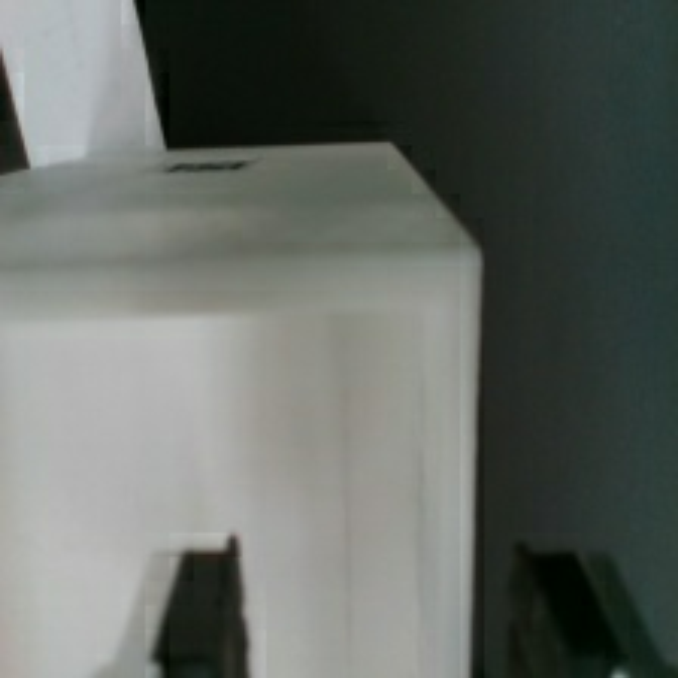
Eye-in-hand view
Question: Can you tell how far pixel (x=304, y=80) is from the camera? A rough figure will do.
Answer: It's roughly 18 centimeters from the lens.

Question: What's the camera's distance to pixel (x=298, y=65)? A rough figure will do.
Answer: Approximately 18 centimeters.

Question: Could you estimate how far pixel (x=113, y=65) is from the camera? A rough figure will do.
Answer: I'd estimate 18 centimeters.

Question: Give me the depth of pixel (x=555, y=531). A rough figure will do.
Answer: Looks like 20 centimeters.

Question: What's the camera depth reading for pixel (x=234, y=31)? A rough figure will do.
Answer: It's 18 centimeters away.

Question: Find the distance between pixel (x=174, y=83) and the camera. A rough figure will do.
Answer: Depth: 18 centimeters.

